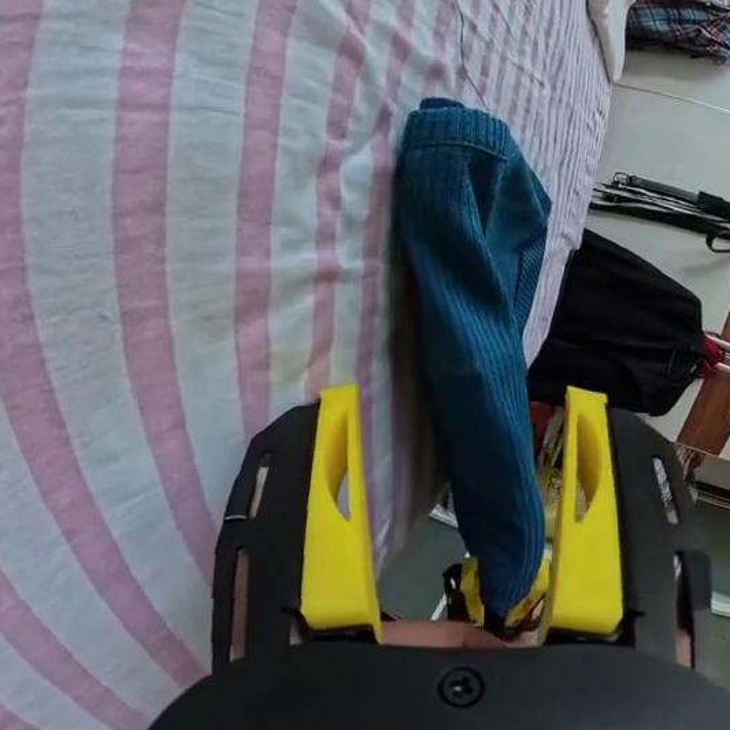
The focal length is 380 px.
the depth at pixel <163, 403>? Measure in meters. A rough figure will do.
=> About 0.12 meters.
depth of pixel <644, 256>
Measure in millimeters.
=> The camera is 1362 millimeters from pixel <644, 256>.
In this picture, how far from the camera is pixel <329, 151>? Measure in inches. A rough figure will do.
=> Approximately 6 inches.
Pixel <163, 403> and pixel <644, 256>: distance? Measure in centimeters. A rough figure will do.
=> It comes to 185 centimeters.
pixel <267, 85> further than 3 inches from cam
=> yes
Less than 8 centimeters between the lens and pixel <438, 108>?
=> no
